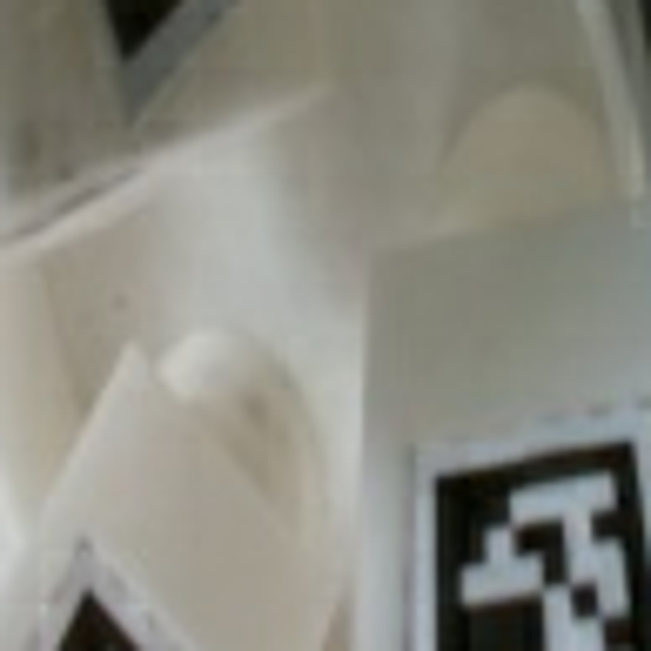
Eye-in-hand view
What is the Euclidean distance between point (x=432, y=312) and point (x=77, y=104)? I need it in inches.

Approx. 1.7 inches.

Between point (x=540, y=419) and point (x=338, y=446), what's the distance? I need it in inches.

Approx. 2.8 inches.

Which one is closer up, point (x=540, y=419) or point (x=338, y=446)?

Point (x=540, y=419).

Is point (x=432, y=312) out past 9 inches from the camera? Yes or no?

No.

What's the camera depth reading for point (x=546, y=70)? I need it in inches.

Approx. 5.8 inches.

